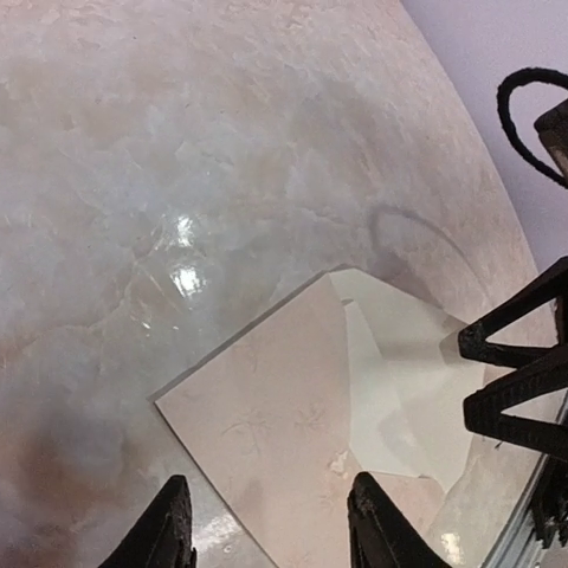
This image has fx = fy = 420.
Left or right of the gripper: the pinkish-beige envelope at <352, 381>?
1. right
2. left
1

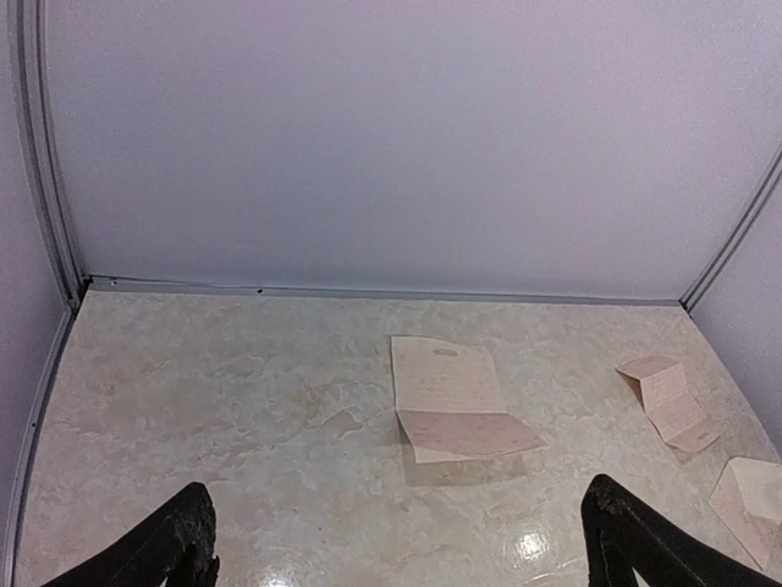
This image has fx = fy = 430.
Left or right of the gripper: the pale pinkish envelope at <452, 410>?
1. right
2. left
1

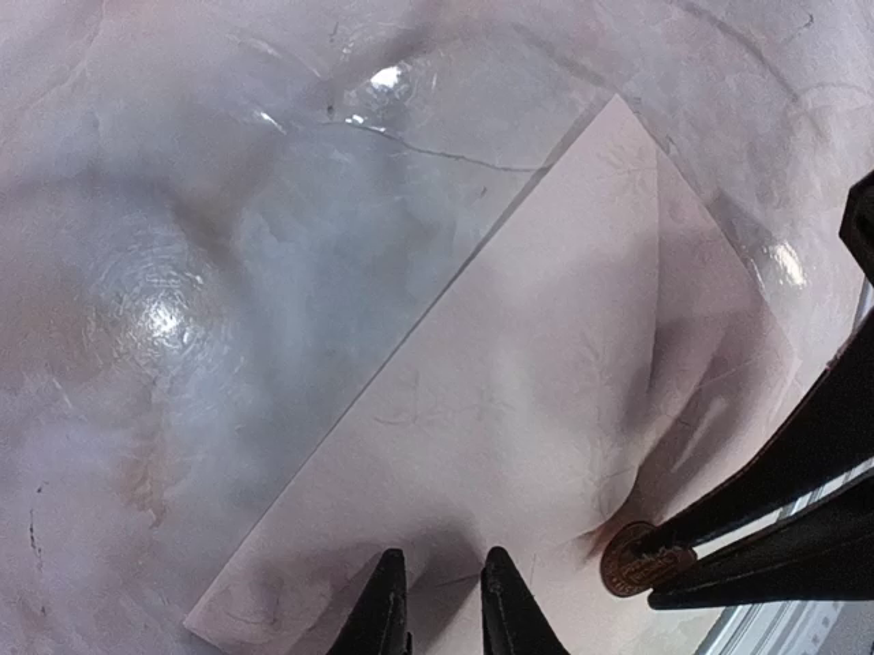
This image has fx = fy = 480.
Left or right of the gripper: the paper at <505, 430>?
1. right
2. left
1

